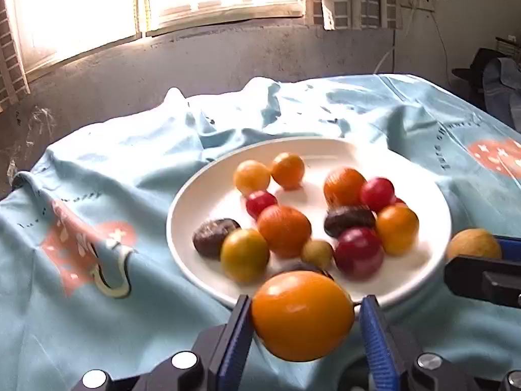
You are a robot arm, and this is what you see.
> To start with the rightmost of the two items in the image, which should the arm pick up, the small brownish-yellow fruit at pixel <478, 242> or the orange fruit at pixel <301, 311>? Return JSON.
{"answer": "the small brownish-yellow fruit"}
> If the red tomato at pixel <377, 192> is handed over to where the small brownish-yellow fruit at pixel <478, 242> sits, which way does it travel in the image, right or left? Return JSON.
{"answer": "right"}
